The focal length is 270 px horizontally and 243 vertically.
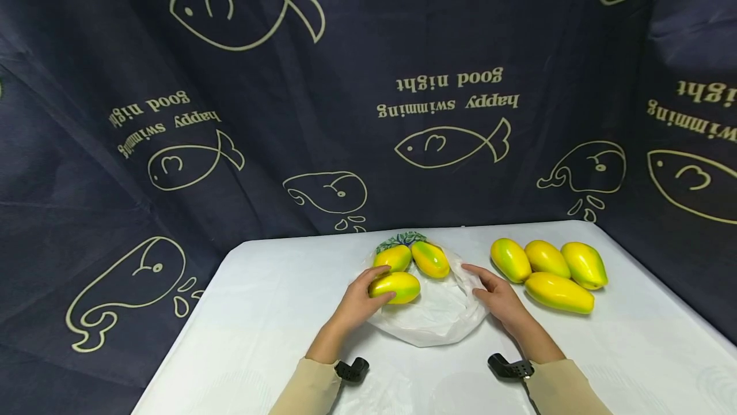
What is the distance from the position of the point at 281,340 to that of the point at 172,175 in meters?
0.46

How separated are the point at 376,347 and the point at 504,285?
0.27 metres

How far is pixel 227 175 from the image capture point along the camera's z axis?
2.202 ft

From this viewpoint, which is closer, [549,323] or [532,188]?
[549,323]

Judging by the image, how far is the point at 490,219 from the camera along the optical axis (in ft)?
2.45

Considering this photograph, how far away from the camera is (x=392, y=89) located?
0.48 metres

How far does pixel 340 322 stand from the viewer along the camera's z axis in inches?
17.64

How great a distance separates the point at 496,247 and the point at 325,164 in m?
0.44

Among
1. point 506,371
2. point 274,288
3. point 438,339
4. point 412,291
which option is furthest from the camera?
point 274,288

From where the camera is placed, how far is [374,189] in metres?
0.66

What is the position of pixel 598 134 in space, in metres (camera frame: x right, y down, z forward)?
(0.474, -0.168, 0.555)

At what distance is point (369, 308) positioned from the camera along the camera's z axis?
0.47m

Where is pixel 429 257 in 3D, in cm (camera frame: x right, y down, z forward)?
(13.8, 12.3, 60.2)

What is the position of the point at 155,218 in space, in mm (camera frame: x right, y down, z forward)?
(-406, 23, 513)

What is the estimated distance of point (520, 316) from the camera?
0.45 metres

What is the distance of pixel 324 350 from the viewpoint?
42.5cm

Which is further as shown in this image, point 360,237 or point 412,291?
point 360,237

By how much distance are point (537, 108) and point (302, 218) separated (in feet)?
1.95

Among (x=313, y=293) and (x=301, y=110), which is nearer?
(x=301, y=110)

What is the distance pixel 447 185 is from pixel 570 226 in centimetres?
36.8

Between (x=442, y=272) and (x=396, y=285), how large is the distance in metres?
0.11

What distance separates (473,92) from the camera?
47.6cm

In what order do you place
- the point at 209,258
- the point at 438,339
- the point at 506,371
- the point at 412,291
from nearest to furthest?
the point at 506,371, the point at 438,339, the point at 412,291, the point at 209,258
